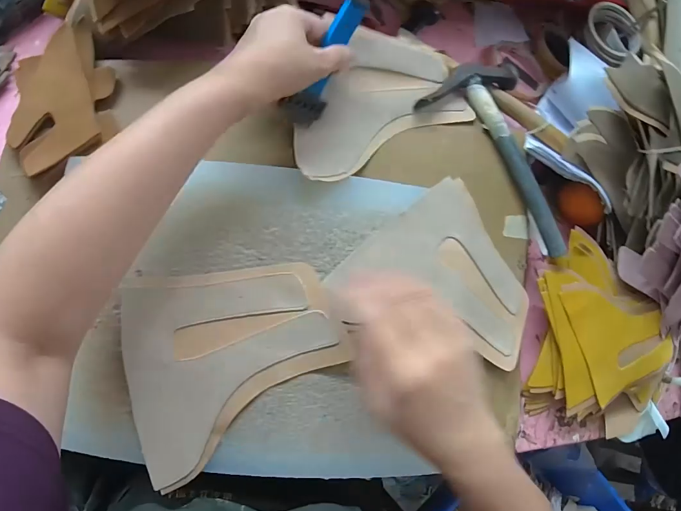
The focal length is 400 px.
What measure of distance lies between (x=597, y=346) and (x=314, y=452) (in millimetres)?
319

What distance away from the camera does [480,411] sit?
238mm

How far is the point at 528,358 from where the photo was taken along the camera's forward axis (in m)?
0.41

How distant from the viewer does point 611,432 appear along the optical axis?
401mm

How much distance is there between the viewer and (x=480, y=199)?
0.38m

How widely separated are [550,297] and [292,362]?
0.27m

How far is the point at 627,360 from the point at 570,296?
119 millimetres

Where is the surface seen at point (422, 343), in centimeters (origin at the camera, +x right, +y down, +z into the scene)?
(5.0, 5.3, 23.5)

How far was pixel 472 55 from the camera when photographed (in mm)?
438

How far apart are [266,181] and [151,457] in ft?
0.81

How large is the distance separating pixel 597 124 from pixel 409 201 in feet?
0.90

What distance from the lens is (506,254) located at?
38.2 centimetres

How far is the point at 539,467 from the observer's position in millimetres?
554

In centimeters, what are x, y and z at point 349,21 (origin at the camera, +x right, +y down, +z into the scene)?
(0.9, -19.7, 29.2)

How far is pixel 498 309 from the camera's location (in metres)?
0.35

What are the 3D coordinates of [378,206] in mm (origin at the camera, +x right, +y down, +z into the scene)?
(32, -41, 331)

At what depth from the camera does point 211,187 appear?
0.994 feet
